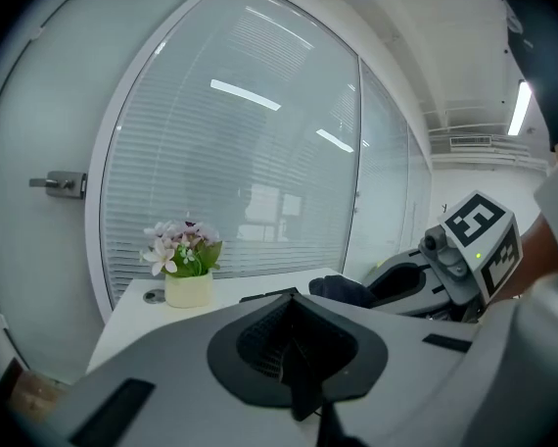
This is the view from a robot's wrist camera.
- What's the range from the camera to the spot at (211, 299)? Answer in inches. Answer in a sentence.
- In camera coordinates, the spot at (211, 299) has a depth of 13.6 inches.
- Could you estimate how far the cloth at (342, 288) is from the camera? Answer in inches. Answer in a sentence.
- Relative to the camera, the cloth at (342, 288) sits at a depth of 5.8 inches.
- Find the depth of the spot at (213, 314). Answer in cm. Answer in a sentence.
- The estimated depth of the spot at (213, 314) from the camera is 7.6 centimeters.
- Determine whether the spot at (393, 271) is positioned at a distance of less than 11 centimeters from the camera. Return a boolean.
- false
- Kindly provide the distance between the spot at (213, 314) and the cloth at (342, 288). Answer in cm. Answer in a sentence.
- Going straight from the spot at (213, 314) to the cloth at (342, 288) covers 13.1 centimeters.
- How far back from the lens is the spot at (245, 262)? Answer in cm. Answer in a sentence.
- From the viewpoint of this photo, the spot at (245, 262) is 52.7 centimeters away.
